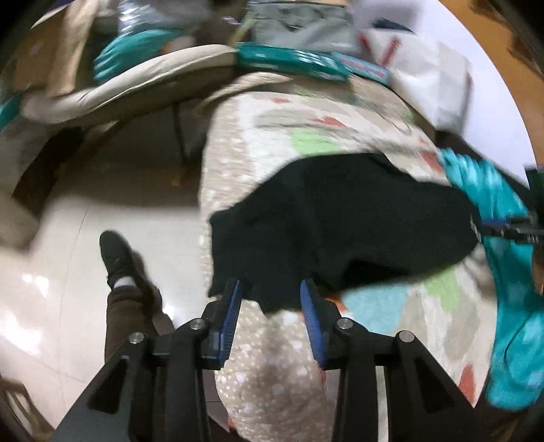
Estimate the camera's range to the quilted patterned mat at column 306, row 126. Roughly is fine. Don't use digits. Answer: thirty-six centimetres
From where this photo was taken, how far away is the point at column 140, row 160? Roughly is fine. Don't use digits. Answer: seventy-two centimetres
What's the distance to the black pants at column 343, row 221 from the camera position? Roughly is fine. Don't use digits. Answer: twenty-three centimetres
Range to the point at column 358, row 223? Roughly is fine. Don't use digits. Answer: twenty-three centimetres
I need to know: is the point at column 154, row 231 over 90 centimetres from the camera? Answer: no
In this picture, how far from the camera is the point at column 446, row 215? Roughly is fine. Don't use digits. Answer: thirty centimetres
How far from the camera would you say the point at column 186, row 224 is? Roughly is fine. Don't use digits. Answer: sixty centimetres
